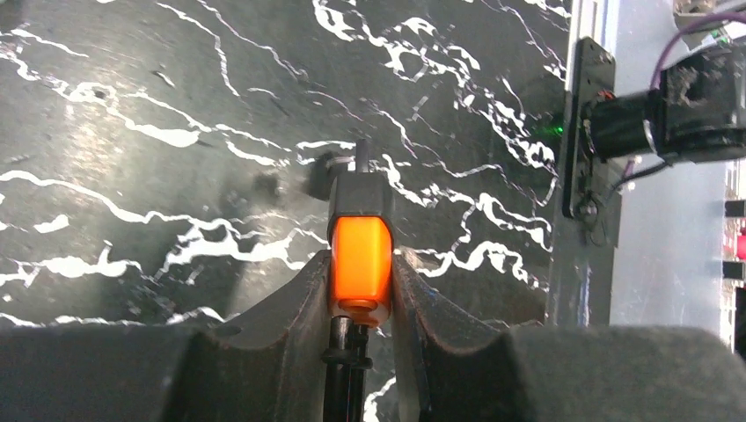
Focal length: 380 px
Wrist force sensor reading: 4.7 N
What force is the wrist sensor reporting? 4.7 N
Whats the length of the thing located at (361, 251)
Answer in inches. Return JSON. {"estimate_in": 1.2}
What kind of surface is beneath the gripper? A black, marble-patterned surface with white veins
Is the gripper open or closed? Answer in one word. Closed
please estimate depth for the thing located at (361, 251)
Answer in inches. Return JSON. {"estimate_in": 4.4}
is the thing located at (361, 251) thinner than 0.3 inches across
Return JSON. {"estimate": false}
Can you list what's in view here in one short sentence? There is an orange and black object between dark gripper fingers, a dark veined surface, and some black equipment with cables at the right.
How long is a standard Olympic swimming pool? 50 metres
